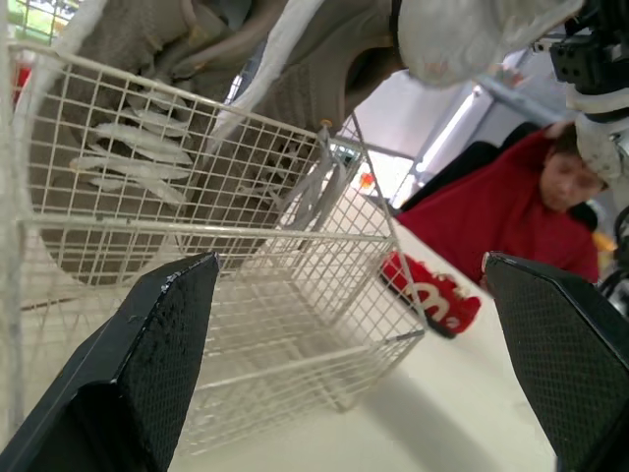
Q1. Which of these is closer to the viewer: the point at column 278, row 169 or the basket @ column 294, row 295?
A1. the point at column 278, row 169

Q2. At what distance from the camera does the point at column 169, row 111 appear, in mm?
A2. 197 millimeters

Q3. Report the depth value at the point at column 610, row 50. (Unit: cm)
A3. 24.4 centimeters

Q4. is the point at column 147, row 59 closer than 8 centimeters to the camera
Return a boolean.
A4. false

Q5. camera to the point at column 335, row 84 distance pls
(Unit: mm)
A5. 237 millimeters

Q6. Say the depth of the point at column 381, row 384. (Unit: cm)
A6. 35.4 centimeters

